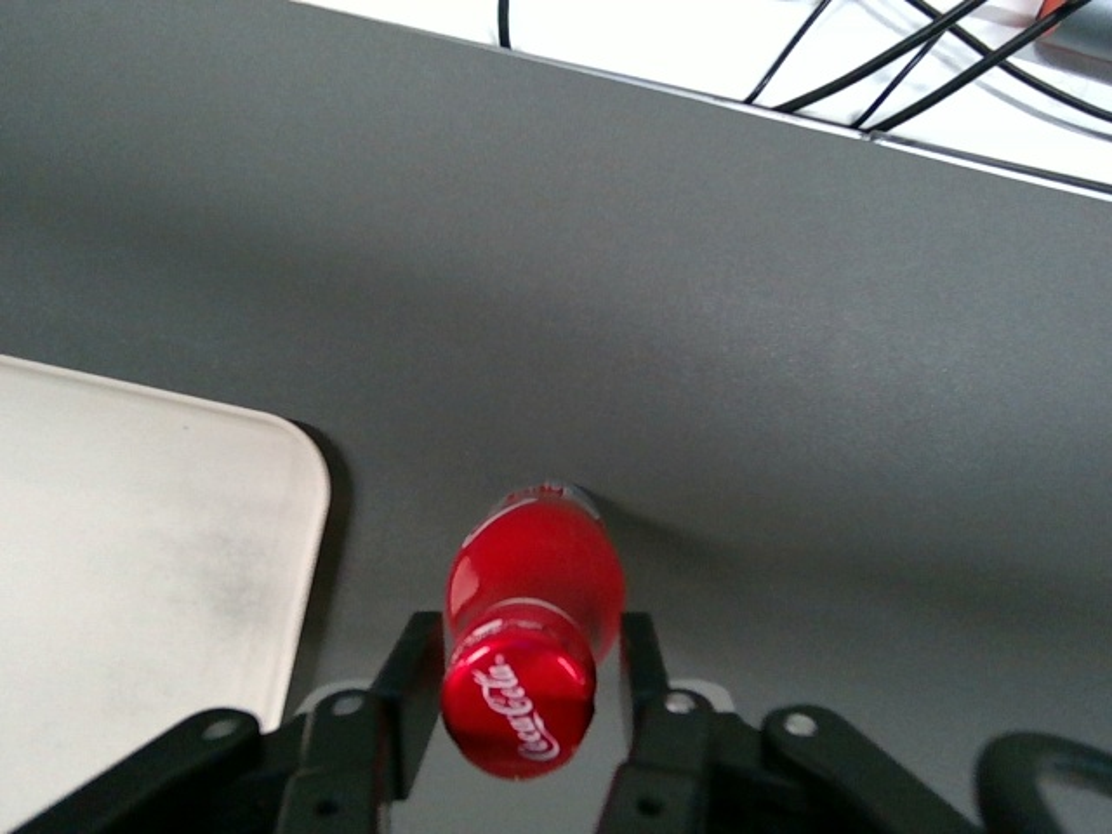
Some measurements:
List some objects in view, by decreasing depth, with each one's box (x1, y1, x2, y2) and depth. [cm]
- black cable: [874, 0, 1089, 132], 31.0 cm
- black cable: [907, 0, 1112, 122], 30.6 cm
- white plastic tray: [0, 356, 328, 831], 29.3 cm

